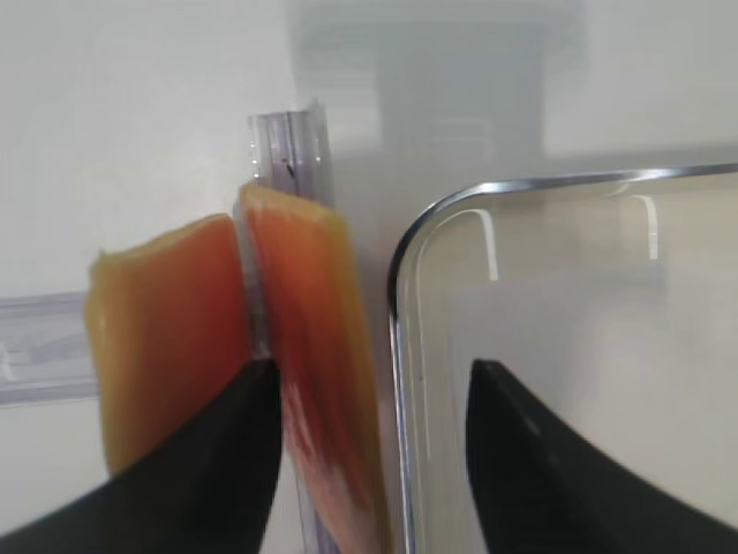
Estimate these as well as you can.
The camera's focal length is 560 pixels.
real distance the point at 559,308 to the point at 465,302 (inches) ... 1.3
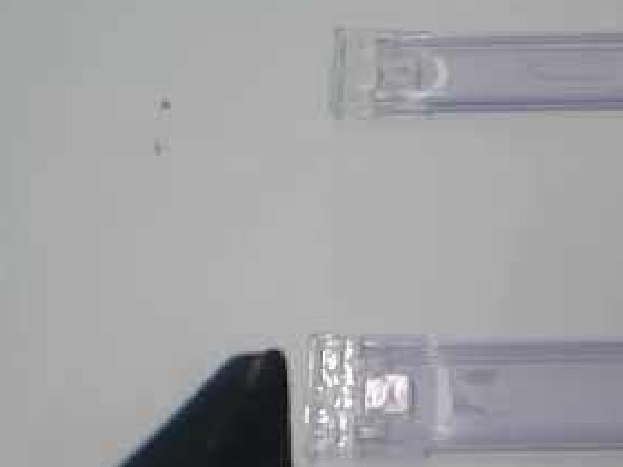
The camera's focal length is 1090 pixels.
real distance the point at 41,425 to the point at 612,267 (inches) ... 7.2
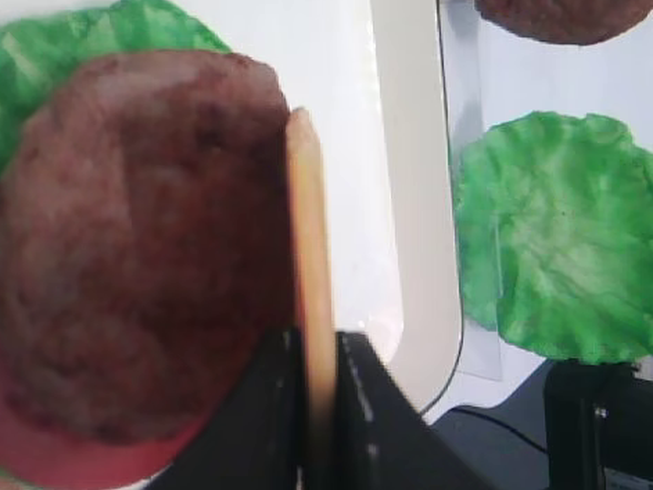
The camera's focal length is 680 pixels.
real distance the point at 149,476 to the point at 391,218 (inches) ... 6.1
